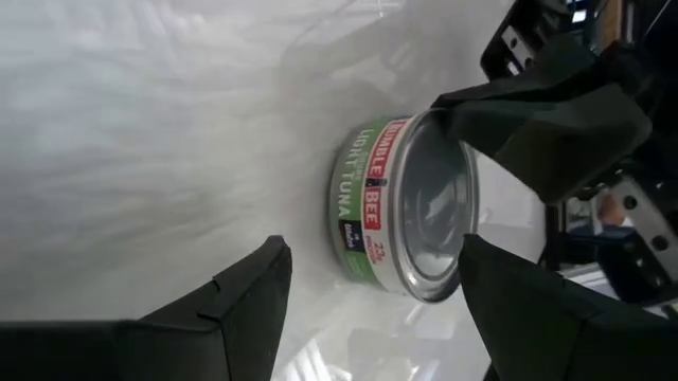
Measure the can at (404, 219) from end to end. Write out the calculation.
True size ≈ 7.2 cm
Edges: (404, 118), (404, 293)
Size in the image = 293 − 118 = 175 px
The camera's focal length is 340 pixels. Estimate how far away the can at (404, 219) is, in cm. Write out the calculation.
Distance from the camera = focal length × true size / size in the image = 340 × 7.2 / 175 = 14.0 cm
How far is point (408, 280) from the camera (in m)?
0.133
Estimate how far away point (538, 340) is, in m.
0.068
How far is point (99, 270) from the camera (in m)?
0.086
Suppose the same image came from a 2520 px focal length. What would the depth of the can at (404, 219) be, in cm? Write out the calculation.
Distance from the camera = focal length × true size / size in the image = 2520 × 7.2 / 175 = 103.7 cm
